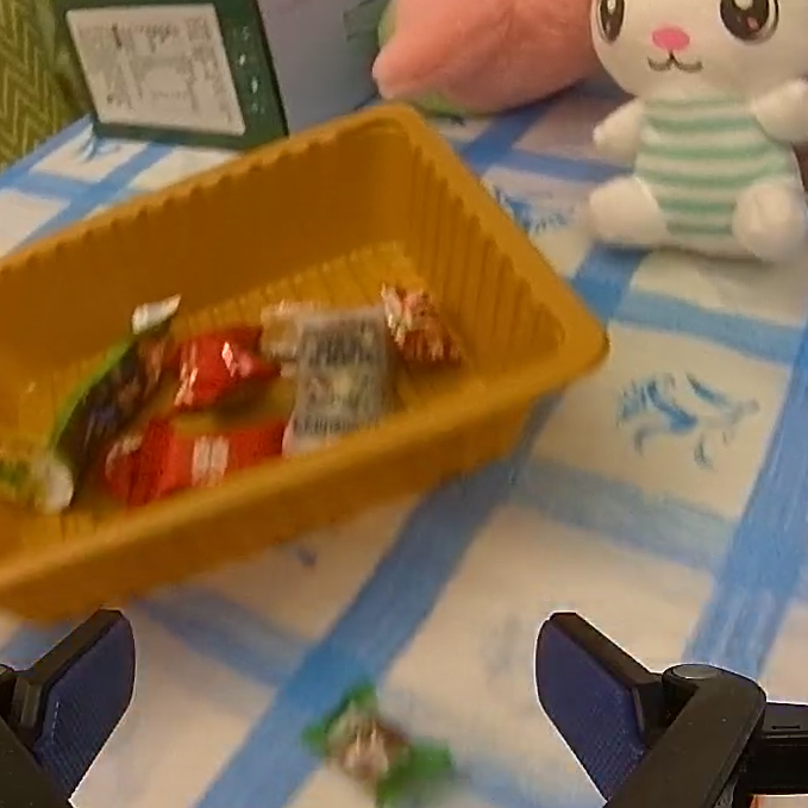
[request] In this image, is the red candy @ (221, 368) narrower than 0.6 inches?
[reply] no
[request] I need the actual distance from the red candy @ (221, 368) to the white plush rabbit @ (711, 24), not the on-screen one. Give it in inches.
[reply] 10.4 inches
